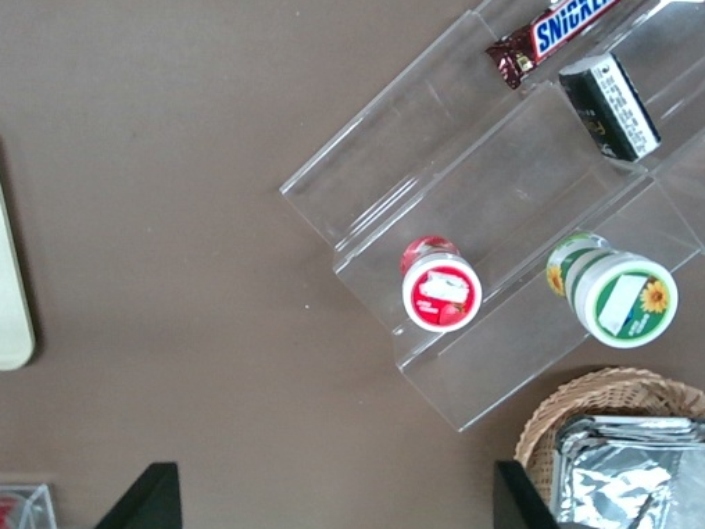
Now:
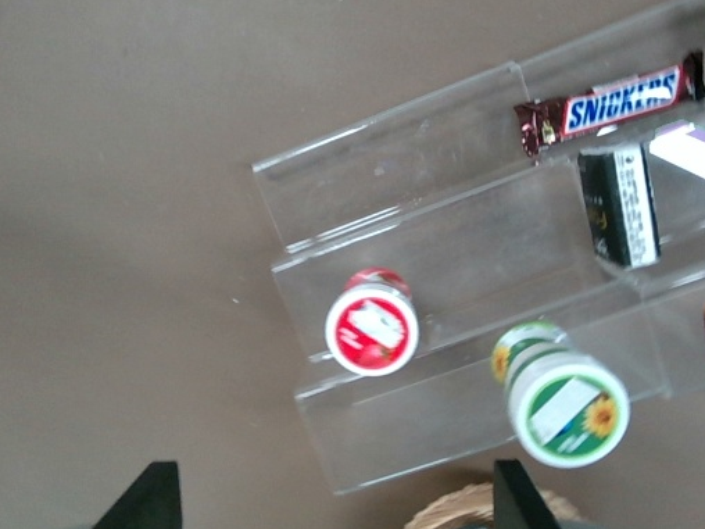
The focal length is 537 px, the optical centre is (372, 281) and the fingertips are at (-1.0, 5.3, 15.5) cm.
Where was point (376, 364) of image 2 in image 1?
[455, 319]
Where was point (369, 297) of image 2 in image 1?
[430, 269]
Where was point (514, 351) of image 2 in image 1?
[564, 268]
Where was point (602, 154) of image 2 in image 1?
[581, 72]
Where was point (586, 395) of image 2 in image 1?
[636, 284]
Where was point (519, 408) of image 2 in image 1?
[586, 314]
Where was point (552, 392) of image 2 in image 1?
[608, 293]
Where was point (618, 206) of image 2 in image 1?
[609, 112]
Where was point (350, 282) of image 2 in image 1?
[405, 259]
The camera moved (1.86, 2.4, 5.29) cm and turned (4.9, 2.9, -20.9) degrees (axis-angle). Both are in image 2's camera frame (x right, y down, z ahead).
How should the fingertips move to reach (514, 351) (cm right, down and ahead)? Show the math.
Same point in image 1: (564, 268)
Lens distortion: small
Without the rotation = (564, 268) rotated by (-4.9, -2.9, 20.9) degrees = (520, 377)
Disparity in y = 377 − 351 = 26 px
Pixels from centre = 377 − 281 = 96 px
Depth = (focal length × move down − pixels from centre × move ahead) ÷ disparity = (537 × 2.4 − 96 × 5.29) ÷ 26 = (1288.8 − 507.84) ÷ 26 = 780.96 ÷ 26 = 30.0 cm
Right of the camera = (x − centre x) × depth ÷ focal length = (514 − 372) × 30.0 ÷ 537 = 7.9 cm
Down from the camera = (y − centre y) × depth ÷ focal length = (351 − 281) × 30.0 ÷ 537 = 3.9 cm
From the fingertips = (right, down, depth) − fingertips = (7.9, 3.9, 30.0) − (-1.0, 5.3, 15.5) = (8.9, -1.4, 14.5) cm
Would closing now pinch that exact spot? no
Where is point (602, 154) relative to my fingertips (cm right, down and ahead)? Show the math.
Same point in image 1: (581, 72)
Lens distortion: small
Without the rotation = (581, 72) rotated by (-4.9, -2.9, 20.9) degrees = (596, 205)
Disparity in y = 205 − 154 = 51 px
Pixels from centre = 205 − 281 = -76 px
Depth = (focal length × move down − pixels from centre × move ahead) ÷ disparity = (537 × 2.4 − (-76) × 5.29) ÷ 51 = (1288.8 − (-402.04)) ÷ 51 = 1690.84 ÷ 51 = 33.2 cm
Right of the camera = (x − centre x) × depth ÷ focal length = (602 − 372) × 33.2 ÷ 537 = 14.2 cm
Down from the camera = (y − centre y) × depth ÷ focal length = (154 − 281) × 33.2 ÷ 537 = -7.9 cm
From the fingertips = (right, down, depth) − fingertips = (14.2, -7.9, 33.2) − (-1.0, 5.3, 15.5) = (15.2, -13.2, 17.7) cm
Would closing now pinch that exact spot? no
